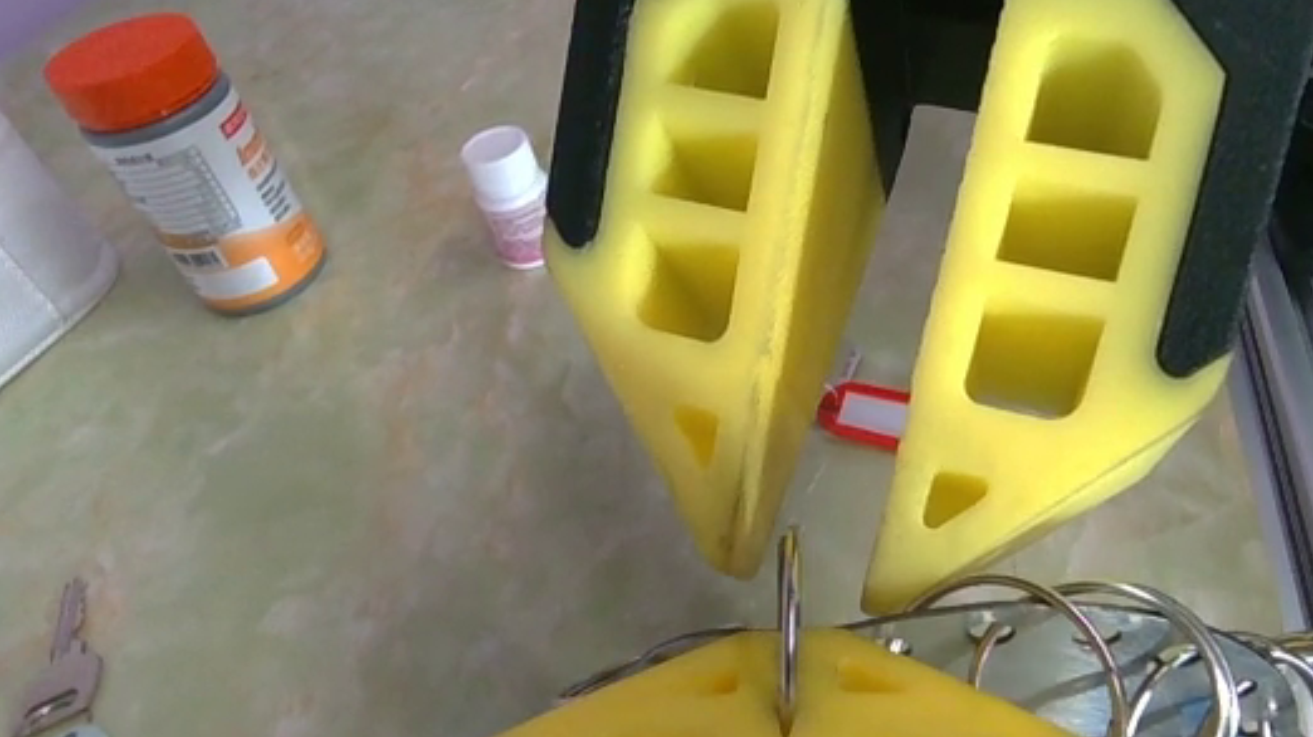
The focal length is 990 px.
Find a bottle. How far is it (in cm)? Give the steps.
Location: (147, 89)
Endpoints: (133, 201), (254, 120)
Size in the image = sqrt((254 - 133)**2 + (201 - 120)**2) = 146 px
Real size ~ 5.2 cm
Depth = focal length * real size / size in the image = 990 * 5.2 / 146 = 35.3 cm
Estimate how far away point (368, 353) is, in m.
0.374
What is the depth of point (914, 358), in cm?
33.0
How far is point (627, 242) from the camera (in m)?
0.100
